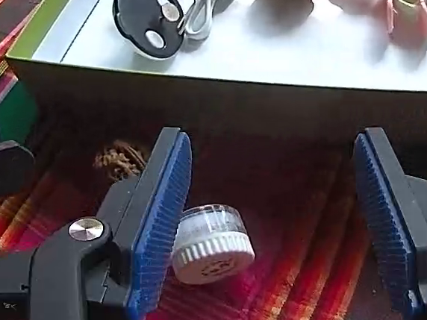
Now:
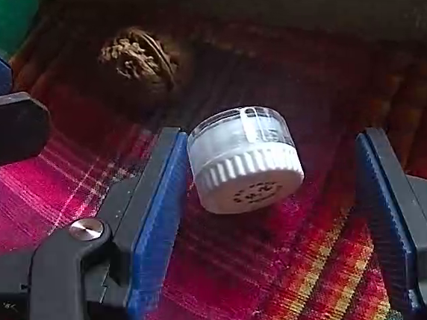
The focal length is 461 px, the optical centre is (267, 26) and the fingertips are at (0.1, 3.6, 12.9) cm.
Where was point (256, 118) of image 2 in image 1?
[214, 213]
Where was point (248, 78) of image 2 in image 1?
[210, 182]
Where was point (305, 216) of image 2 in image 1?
[260, 285]
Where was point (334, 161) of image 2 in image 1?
[281, 245]
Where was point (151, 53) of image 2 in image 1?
[134, 162]
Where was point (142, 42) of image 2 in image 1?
[127, 152]
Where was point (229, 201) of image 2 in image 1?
[197, 275]
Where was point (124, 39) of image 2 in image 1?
[112, 149]
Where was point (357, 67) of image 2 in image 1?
[300, 168]
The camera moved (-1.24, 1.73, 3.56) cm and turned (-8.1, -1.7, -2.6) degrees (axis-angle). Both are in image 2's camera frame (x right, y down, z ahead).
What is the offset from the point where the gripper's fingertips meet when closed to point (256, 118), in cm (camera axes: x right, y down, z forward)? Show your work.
In image 1: (214, 213)
Lens distortion: too large to triangulate
Depth ≈ 11.3 cm
Right of the camera = (x - centre x) · depth / focal length = (256 - 267) · 11.3 / 461 = -0.3 cm
Down from the camera = (y - centre y) · depth / focal length = (118 - 26) · 11.3 / 461 = 2.3 cm
From the fingertips = (right, down, depth) - fingertips = (-0.3, 2.3, 11.3) - (0.1, 3.6, 12.9) = (-0.4, -1.3, -1.6) cm
Between the fingers? maybe
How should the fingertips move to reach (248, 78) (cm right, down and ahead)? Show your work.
In image 1: (210, 182)
Lens distortion: too large to triangulate
Depth ≈ 14.9 cm
Right of the camera = (x - centre x) · depth / focal length = (248 - 267) · 14.9 / 461 = -0.6 cm
Down from the camera = (y - centre y) · depth / focal length = (78 - 26) · 14.9 / 461 = 1.7 cm
From the fingertips = (right, down, depth) - fingertips = (-0.6, 1.7, 14.9) - (0.1, 3.6, 12.9) = (-0.7, -1.9, 2.0) cm
Between the fingers? no
